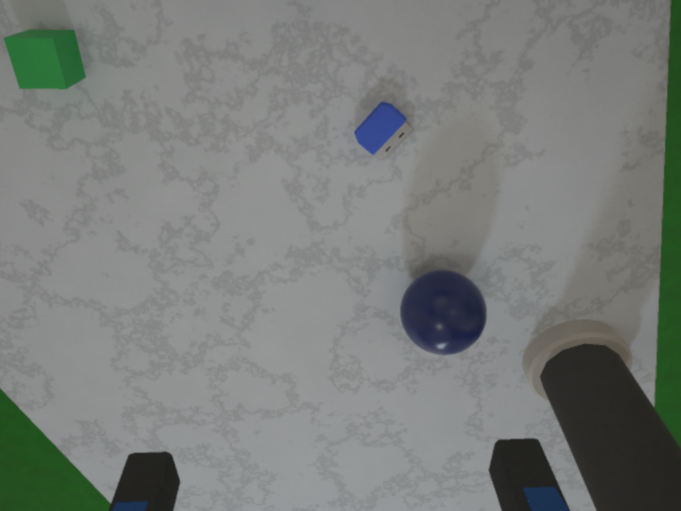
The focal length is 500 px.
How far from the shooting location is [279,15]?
1.028 feet

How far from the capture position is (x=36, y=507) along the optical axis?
6.569 feet

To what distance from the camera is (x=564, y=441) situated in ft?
1.77

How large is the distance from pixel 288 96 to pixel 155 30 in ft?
0.30

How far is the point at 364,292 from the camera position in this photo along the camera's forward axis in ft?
1.42

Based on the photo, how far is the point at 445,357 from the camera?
47.3 centimetres

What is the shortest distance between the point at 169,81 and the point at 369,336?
0.27 meters

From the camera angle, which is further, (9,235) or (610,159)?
(9,235)

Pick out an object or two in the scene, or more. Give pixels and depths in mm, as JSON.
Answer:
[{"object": "block", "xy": [46, 59], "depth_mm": 298}, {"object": "plug", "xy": [383, 130], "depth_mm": 346}, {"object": "ball", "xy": [443, 312], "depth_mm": 368}]

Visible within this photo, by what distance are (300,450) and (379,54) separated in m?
0.41

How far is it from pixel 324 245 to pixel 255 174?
79mm

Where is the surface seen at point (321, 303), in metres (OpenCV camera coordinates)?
(-0.016, 0.042, 0.438)

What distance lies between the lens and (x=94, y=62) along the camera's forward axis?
1.073 feet

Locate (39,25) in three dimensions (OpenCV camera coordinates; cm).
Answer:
(-19.1, -14.6, 31.4)

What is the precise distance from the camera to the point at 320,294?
0.43 m

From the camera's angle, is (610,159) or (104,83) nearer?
(104,83)

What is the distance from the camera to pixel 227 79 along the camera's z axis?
1.096 ft
